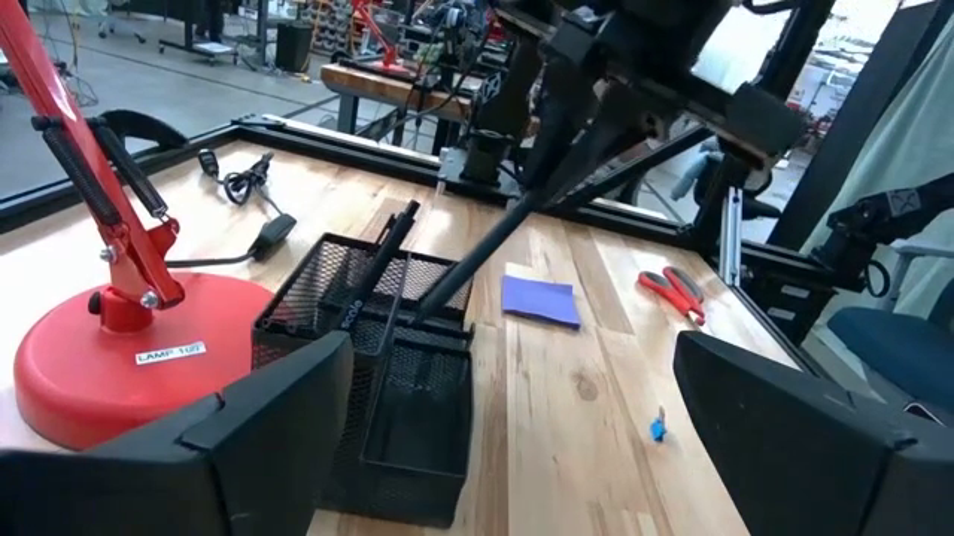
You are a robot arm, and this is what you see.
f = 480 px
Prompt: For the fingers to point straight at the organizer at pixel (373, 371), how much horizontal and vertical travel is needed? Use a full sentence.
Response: Move 0.058 meters to the left and 0.059 meters down to align with the organizer at pixel (373, 371).

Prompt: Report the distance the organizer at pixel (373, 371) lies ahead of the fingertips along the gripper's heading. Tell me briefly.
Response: About 0.089 meters, forward only.

